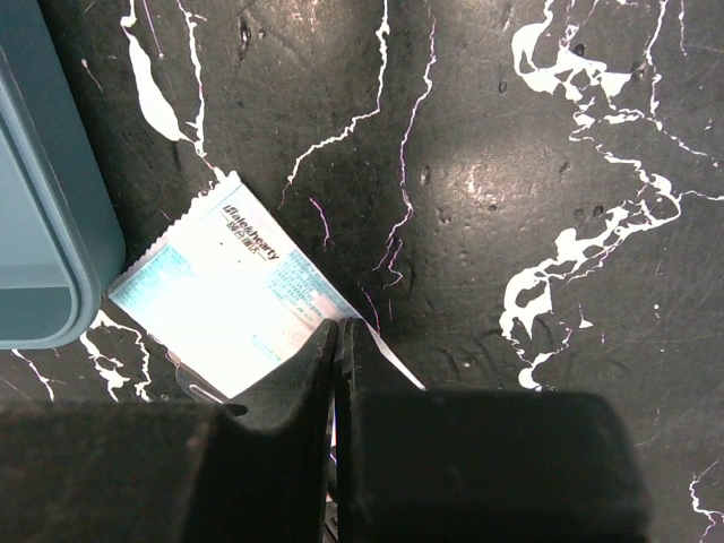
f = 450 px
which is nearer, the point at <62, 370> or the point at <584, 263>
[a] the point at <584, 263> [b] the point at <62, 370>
a
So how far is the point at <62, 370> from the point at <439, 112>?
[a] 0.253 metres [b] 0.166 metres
b
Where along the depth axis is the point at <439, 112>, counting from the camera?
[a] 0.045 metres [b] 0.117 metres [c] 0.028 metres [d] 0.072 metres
b
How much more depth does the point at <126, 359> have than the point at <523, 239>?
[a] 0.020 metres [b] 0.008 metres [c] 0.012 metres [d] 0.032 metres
d
